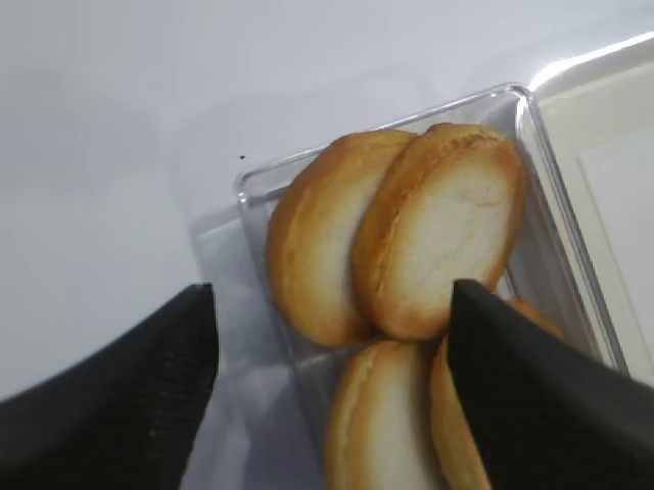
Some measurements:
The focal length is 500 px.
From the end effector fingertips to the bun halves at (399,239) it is 7.5 centimeters.
